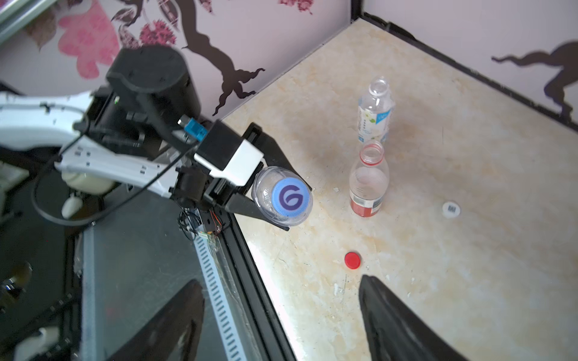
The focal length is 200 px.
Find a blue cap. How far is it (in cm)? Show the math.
Location: (290, 197)
Edge pixels: (271, 197), (309, 197)
Span in the image = 309 - 271 = 38 px
Physical span ≈ 3.0 cm
Distance from the camera = focal length · physical span / span in the image = 200 · 3.0 / 38 = 15.8 cm
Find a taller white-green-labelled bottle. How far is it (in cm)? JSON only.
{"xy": [376, 103], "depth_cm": 35.6}
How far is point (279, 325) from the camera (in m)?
0.423
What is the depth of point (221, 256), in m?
0.519
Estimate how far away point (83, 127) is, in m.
0.247
